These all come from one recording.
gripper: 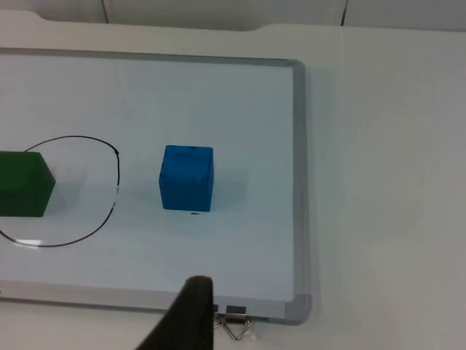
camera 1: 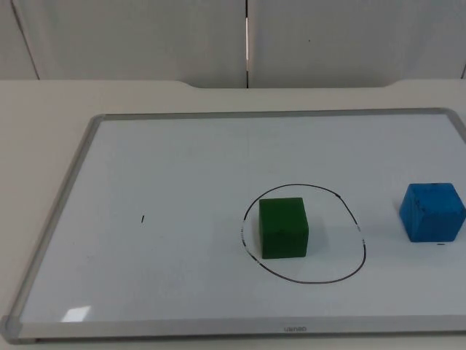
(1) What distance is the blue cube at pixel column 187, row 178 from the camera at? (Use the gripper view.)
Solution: 431 millimetres
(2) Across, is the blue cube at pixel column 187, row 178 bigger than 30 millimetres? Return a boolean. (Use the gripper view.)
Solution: true
